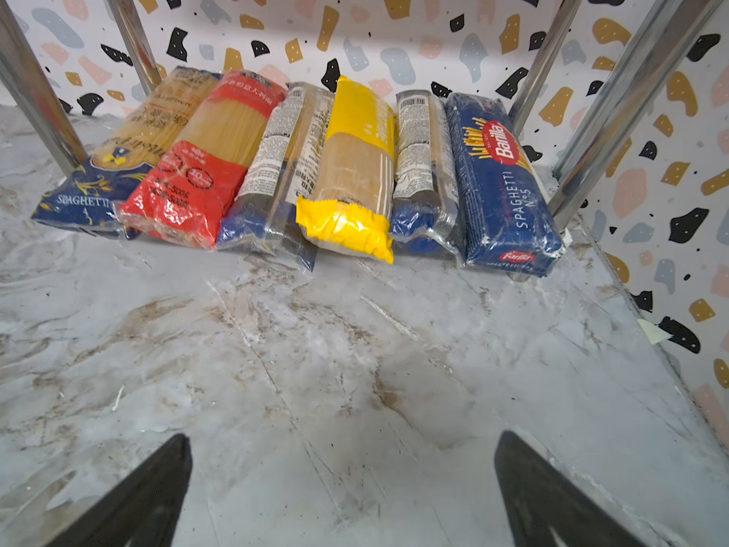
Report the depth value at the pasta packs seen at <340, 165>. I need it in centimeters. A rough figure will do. 27 centimeters
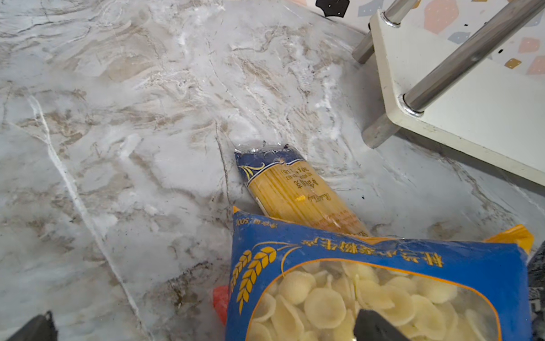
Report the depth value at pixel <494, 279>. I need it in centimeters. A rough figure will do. 20 centimeters
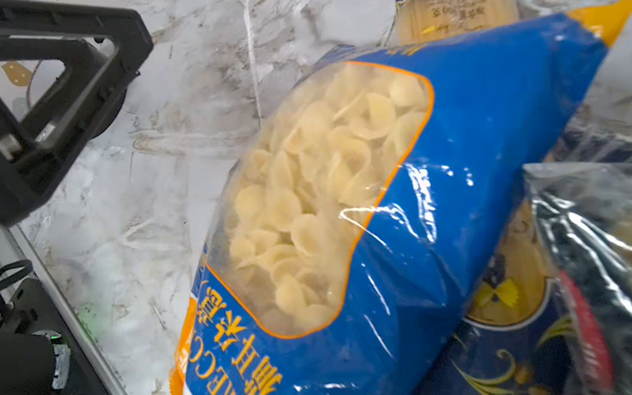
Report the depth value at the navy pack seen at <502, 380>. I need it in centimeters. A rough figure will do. 14 centimeters
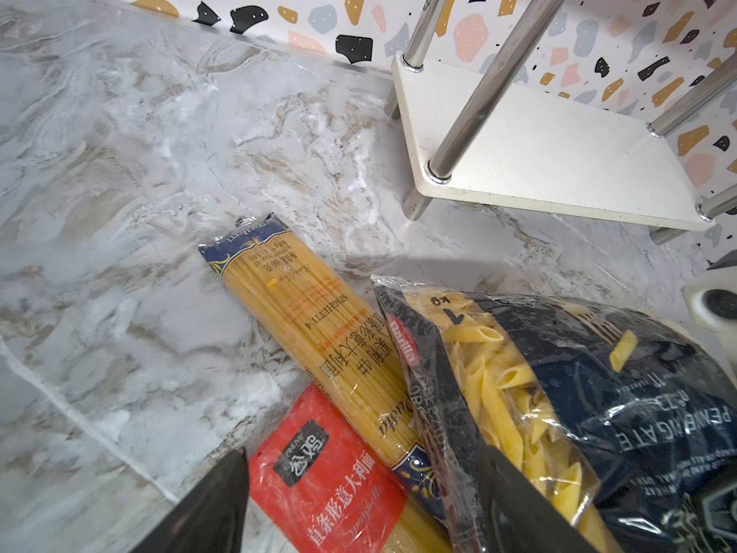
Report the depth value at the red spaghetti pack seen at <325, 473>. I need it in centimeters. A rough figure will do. 20 centimeters
